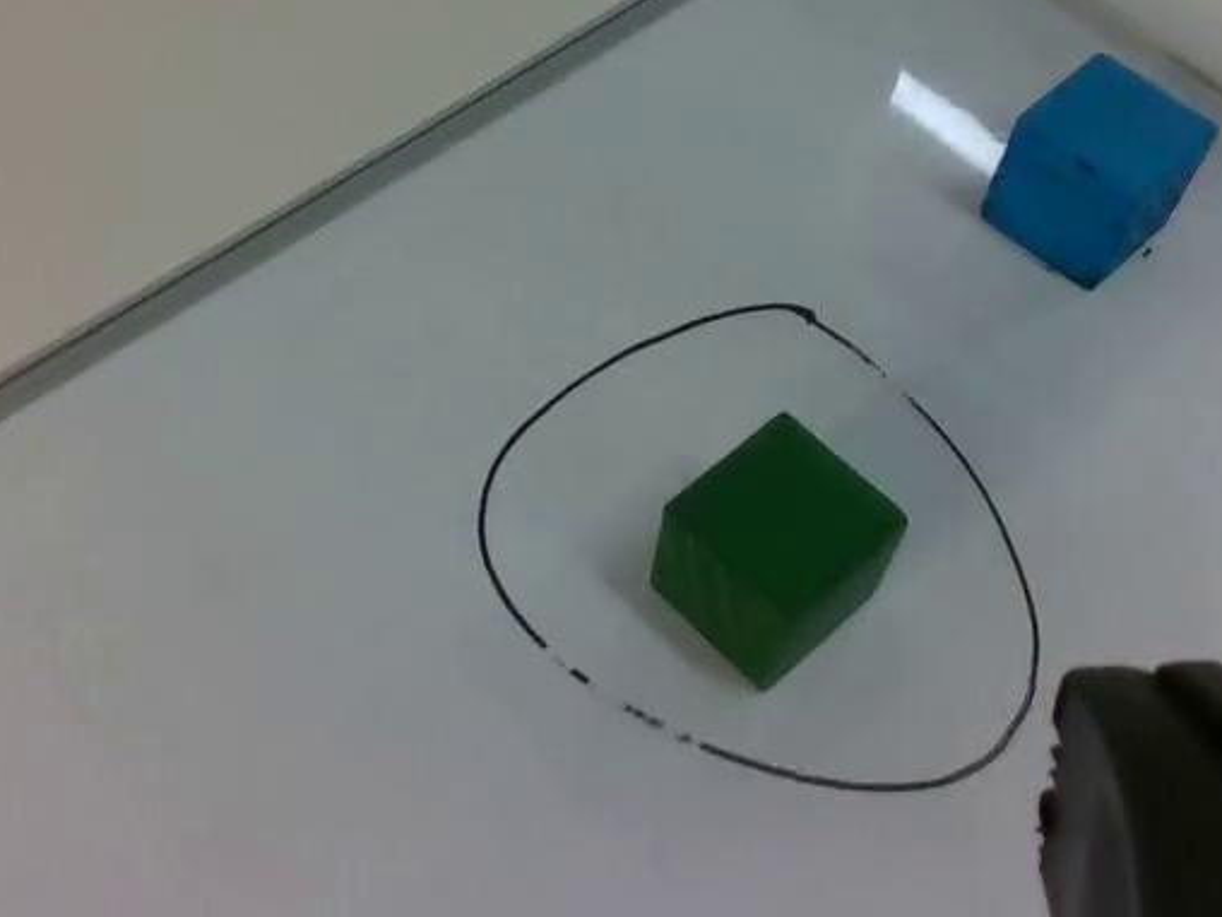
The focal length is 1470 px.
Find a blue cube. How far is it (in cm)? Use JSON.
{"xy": [1095, 169], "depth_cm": 48.8}
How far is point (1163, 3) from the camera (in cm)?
61.2
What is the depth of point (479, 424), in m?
0.480
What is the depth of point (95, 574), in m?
0.446
